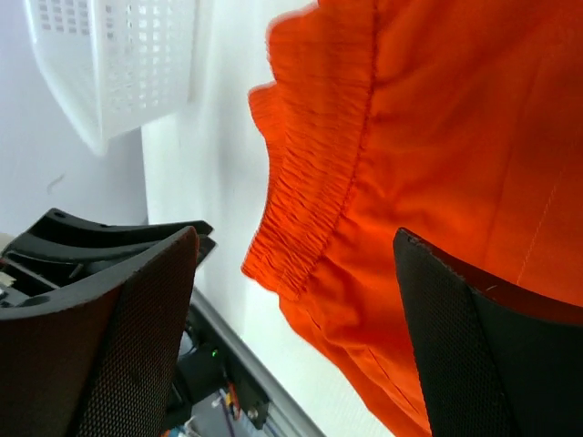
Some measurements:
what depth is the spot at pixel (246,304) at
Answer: 0.406 metres.
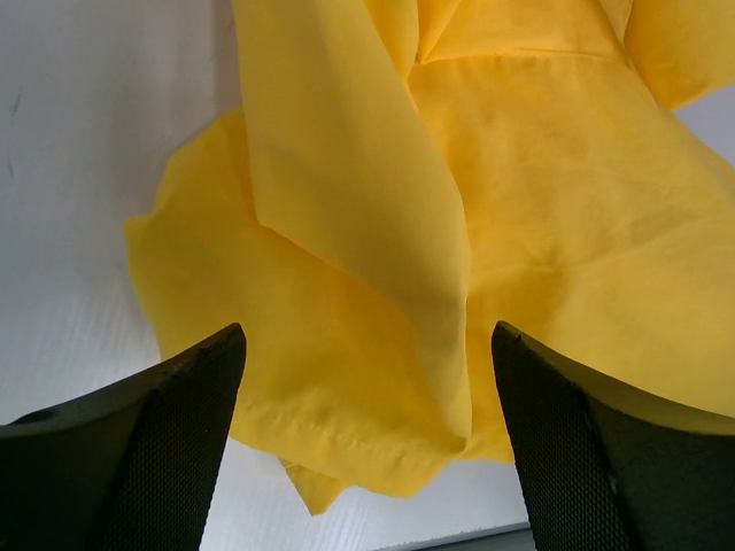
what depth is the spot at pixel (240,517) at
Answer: 0.215 metres.
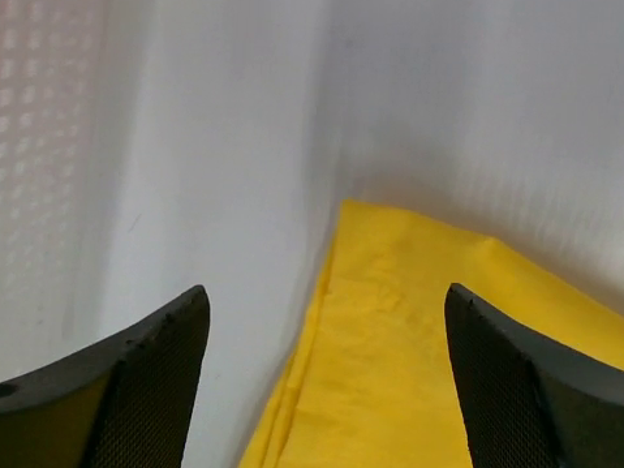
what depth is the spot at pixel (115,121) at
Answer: 0.255 metres.
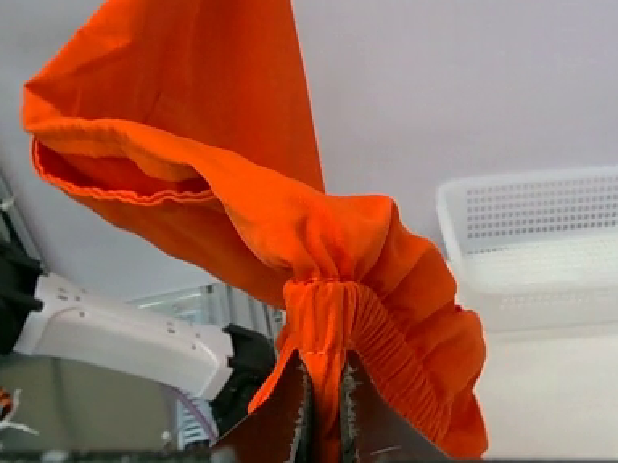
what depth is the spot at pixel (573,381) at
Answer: 0.723 metres.
